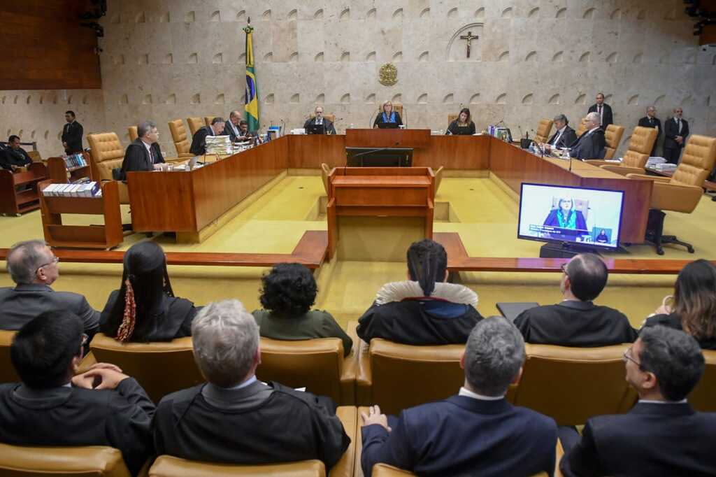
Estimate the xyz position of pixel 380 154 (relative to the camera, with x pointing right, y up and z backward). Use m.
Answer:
(0.28, 1.06, -6.91)

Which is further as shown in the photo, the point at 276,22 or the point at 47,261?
the point at 276,22

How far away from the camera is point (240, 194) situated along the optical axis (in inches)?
270

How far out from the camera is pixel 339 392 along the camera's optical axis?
218cm

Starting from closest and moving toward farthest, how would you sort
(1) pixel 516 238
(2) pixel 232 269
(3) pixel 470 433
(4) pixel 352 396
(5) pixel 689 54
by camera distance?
(3) pixel 470 433 → (4) pixel 352 396 → (2) pixel 232 269 → (1) pixel 516 238 → (5) pixel 689 54

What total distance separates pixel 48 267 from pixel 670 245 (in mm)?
5245

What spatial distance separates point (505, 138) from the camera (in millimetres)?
8602

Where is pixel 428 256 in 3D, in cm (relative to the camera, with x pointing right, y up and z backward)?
(30, -8, -235)

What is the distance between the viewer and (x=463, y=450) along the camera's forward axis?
53.2 inches

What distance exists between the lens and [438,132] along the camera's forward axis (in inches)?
433

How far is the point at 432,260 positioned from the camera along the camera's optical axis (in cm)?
233

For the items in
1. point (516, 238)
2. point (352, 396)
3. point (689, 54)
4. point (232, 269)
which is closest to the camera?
point (352, 396)

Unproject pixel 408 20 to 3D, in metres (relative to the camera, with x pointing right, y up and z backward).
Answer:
(1.01, 4.33, -10.91)

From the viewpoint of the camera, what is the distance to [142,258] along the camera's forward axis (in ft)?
7.30

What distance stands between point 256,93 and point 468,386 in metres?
10.8

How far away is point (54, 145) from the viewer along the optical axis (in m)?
12.2

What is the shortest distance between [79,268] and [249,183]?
2998 mm

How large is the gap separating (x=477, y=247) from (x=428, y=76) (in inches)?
273

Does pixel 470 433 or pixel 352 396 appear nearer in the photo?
pixel 470 433

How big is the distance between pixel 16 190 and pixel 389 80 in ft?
23.1

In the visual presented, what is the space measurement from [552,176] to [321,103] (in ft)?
21.8

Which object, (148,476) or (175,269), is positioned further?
(175,269)

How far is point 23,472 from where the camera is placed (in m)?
1.36
